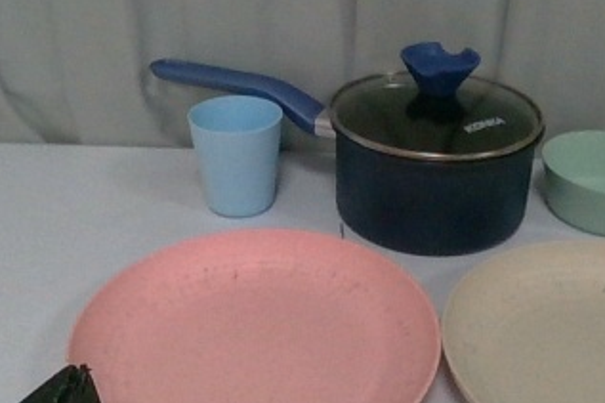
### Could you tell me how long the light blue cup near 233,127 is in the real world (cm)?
10.3cm.

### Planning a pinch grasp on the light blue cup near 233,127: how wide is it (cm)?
6.2cm.

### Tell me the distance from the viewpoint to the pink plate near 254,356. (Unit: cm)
48.3cm.

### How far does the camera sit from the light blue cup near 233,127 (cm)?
64.9cm.

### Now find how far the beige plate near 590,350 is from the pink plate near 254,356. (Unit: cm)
21.4cm.

